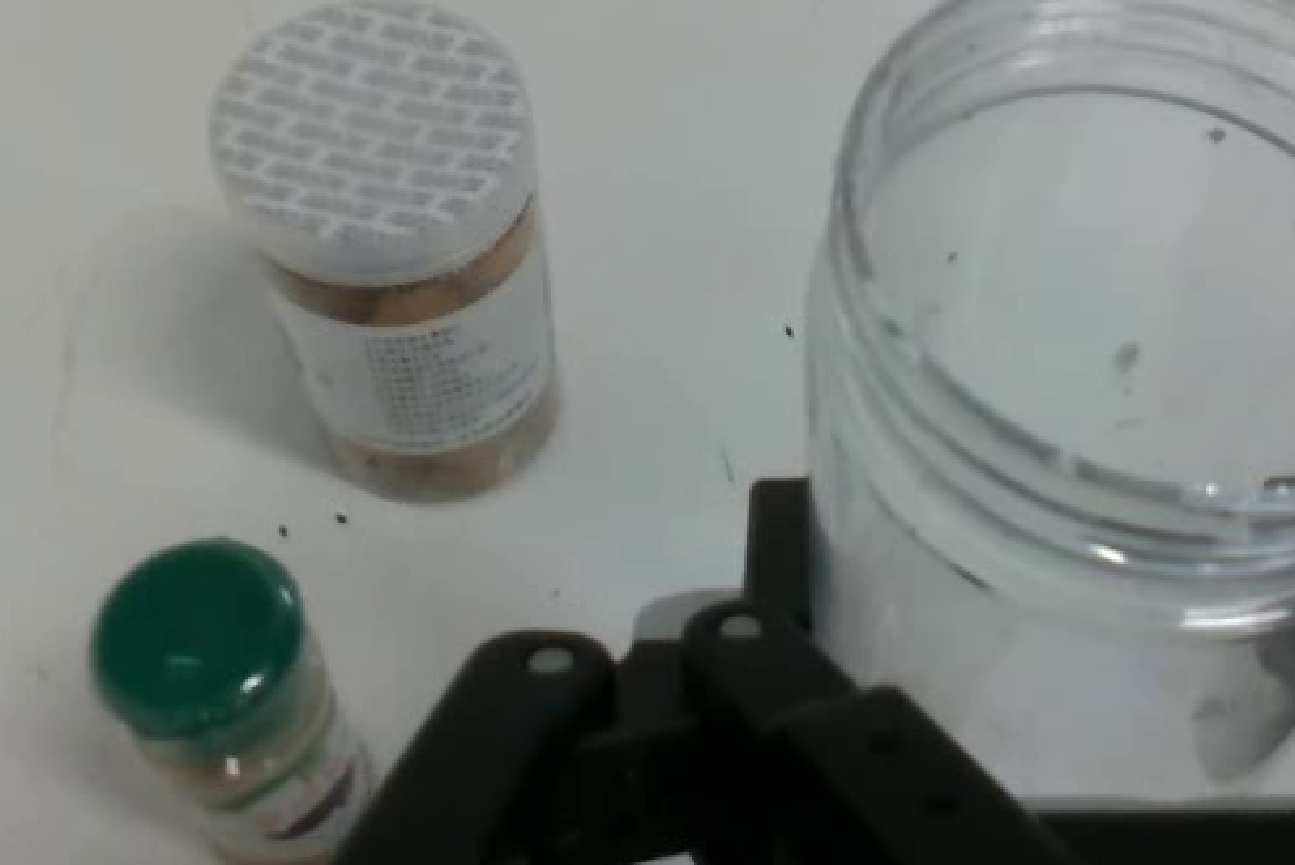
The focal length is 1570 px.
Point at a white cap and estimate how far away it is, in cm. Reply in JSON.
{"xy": [366, 126], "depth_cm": 32.3}
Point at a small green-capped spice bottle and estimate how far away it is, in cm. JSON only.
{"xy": [210, 675], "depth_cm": 27.9}
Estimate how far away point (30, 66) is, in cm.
46.9
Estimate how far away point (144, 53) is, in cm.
47.4
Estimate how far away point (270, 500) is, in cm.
40.6
